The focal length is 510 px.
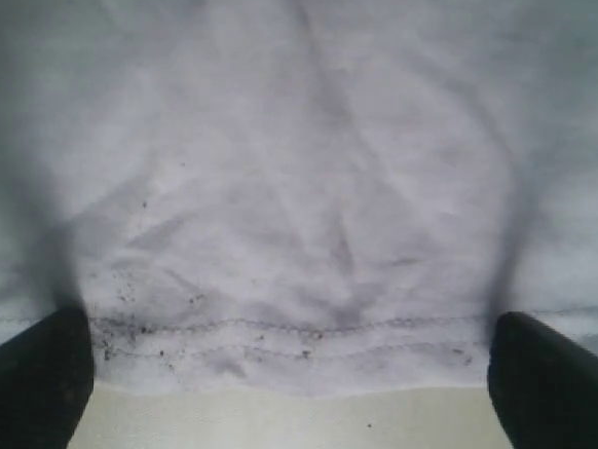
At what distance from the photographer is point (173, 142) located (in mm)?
105

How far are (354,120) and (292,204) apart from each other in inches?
0.90

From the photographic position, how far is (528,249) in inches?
4.76

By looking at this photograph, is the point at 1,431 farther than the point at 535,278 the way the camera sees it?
No

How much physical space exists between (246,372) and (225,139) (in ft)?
0.193

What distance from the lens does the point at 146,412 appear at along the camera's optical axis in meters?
0.131

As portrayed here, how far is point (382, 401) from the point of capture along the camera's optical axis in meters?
0.135

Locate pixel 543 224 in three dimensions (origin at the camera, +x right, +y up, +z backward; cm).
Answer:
(5.6, 0.0, -11.9)

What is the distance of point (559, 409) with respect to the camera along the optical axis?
0.096 metres

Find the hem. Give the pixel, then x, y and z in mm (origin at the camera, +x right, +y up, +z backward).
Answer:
(293,335), at (-1, -27, -124)

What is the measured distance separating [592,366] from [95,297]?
10.2 centimetres

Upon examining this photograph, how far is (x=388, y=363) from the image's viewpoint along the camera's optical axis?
0.425 ft

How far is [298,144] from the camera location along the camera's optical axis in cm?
10.7

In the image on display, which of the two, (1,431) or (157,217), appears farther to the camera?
(157,217)

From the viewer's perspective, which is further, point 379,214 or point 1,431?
point 379,214

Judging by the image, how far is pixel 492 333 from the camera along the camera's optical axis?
12.9cm

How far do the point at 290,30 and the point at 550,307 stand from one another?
0.091 m

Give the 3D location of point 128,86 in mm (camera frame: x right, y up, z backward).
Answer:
(-34, 27, -100)
